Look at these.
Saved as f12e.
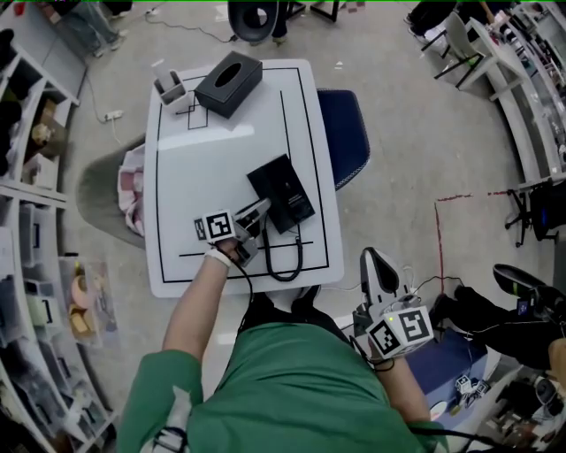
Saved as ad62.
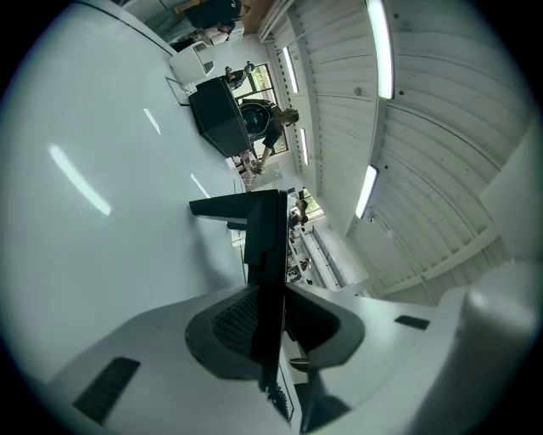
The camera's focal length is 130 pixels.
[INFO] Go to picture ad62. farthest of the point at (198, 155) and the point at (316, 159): The point at (316, 159).
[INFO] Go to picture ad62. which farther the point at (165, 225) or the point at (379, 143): The point at (379, 143).
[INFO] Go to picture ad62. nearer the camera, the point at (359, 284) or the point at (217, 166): The point at (217, 166).
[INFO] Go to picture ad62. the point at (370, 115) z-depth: 1.42 m.
